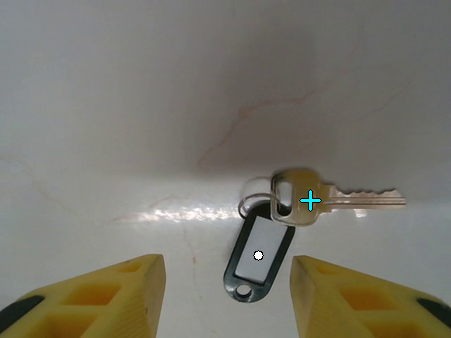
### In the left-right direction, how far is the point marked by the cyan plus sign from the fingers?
3.4 cm to the right

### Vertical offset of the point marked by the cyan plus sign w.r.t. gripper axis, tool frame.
0.9 cm up

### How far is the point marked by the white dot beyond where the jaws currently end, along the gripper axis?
2.9 cm

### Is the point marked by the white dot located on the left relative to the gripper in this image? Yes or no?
No

